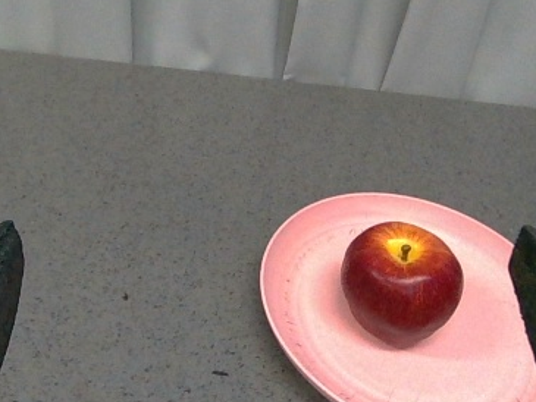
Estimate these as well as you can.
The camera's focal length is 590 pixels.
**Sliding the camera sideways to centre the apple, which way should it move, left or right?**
right

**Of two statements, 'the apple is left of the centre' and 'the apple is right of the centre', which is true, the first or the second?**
the second

